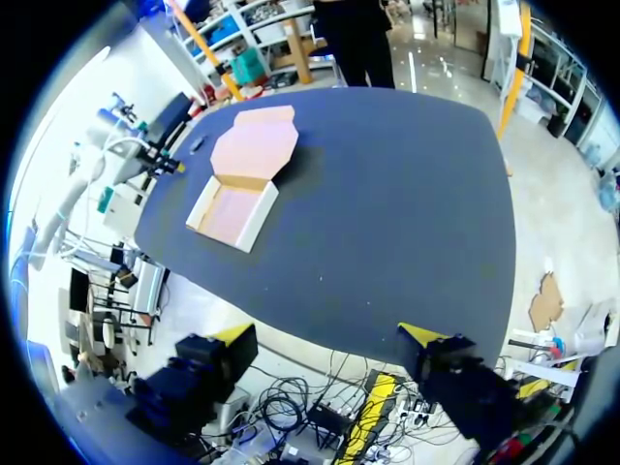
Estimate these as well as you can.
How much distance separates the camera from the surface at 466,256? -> 28.1 cm
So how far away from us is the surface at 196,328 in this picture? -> 120.9 cm
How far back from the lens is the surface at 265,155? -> 37.4 cm
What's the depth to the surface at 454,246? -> 29.2 cm
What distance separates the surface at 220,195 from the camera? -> 45.7 cm
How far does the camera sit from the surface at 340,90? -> 50.5 cm
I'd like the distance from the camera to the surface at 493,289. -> 25.1 cm
